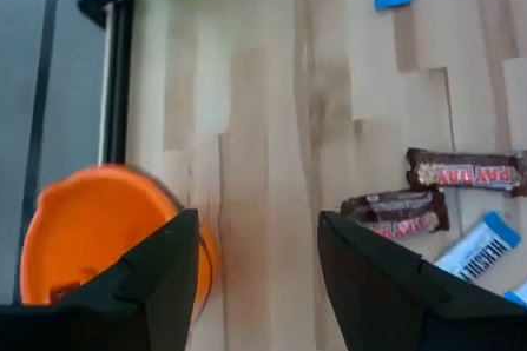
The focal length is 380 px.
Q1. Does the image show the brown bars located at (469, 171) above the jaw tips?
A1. yes

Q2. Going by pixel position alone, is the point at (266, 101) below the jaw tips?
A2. no

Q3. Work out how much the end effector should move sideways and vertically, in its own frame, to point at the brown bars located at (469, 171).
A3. right 0.197 m and down 0.063 m

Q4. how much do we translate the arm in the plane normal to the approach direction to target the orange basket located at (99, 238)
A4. left 0.143 m and down 0.159 m

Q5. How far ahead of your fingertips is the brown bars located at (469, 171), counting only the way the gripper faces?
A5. 0.203 m

